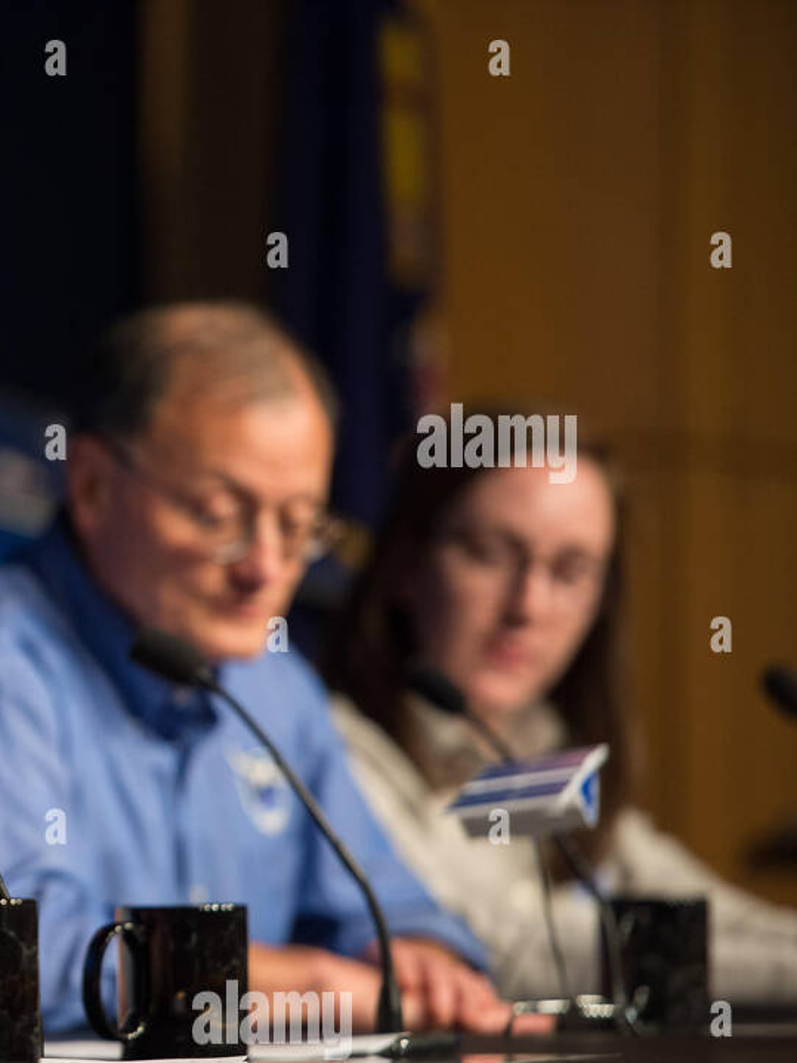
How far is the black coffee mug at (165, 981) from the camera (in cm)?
424.7
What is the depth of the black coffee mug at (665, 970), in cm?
480.3
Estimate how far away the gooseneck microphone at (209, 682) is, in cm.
463.9
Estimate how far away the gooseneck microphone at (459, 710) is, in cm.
491.0
